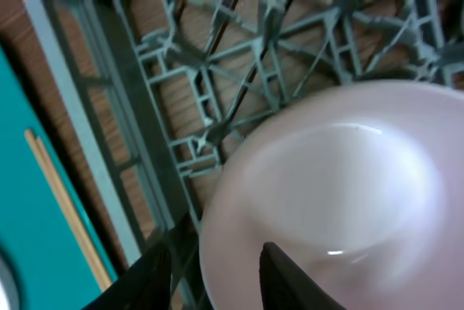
TCP lateral offset to the wooden chopstick (cm) ... left: 16.8
fingers to the wooden chopstick forward along the gripper's pointing direction (cm) ... 16.7
